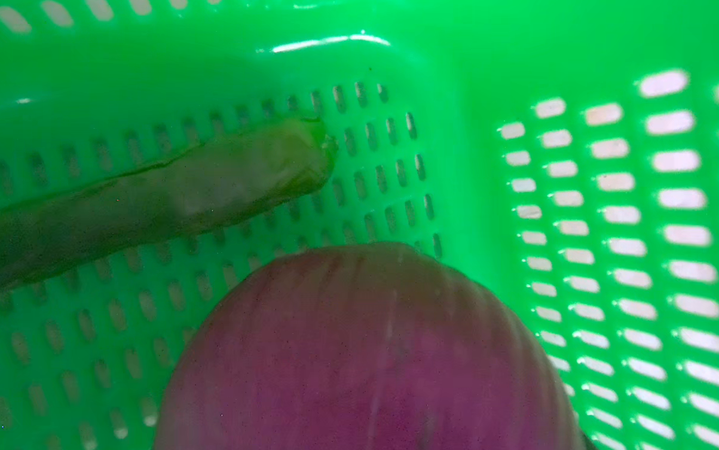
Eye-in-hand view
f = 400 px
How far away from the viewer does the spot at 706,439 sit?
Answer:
9.2 cm.
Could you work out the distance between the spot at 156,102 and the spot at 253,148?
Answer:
2.9 cm.
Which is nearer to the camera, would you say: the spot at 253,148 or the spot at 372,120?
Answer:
The spot at 253,148.
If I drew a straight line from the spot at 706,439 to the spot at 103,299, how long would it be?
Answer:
14.0 cm.
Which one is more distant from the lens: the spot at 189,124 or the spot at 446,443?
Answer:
The spot at 189,124.
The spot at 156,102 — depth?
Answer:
9.5 cm.
